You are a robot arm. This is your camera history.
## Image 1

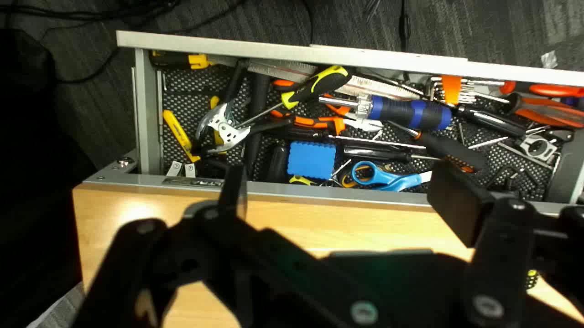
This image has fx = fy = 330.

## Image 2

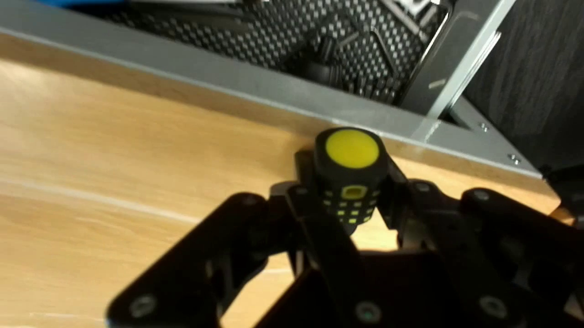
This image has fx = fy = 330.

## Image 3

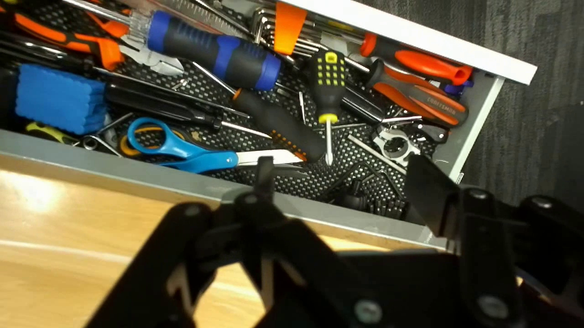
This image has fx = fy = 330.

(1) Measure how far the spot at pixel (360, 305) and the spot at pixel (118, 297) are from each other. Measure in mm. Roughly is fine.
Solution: 53
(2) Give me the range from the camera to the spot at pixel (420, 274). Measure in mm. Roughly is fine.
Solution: 84
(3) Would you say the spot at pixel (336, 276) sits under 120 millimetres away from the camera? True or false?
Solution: true
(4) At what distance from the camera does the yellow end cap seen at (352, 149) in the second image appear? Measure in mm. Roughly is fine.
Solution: 141
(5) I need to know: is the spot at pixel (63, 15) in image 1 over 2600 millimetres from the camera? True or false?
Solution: false
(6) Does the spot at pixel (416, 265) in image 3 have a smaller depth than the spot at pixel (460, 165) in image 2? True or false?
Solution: true
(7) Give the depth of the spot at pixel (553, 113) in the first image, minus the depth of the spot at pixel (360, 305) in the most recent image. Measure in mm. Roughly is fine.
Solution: 412
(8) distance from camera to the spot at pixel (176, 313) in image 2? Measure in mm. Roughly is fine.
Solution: 74
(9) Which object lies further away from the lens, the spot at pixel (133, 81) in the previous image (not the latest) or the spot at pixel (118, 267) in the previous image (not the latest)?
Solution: spot at pixel (118, 267) in the previous image (not the latest)
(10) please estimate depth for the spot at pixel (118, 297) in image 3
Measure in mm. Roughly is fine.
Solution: 75
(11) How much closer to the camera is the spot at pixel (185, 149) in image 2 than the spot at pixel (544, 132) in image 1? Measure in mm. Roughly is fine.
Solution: 357
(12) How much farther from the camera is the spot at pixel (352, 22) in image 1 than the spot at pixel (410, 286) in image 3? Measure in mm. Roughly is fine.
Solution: 1134
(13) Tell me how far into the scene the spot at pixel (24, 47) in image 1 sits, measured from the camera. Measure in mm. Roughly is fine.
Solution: 1134
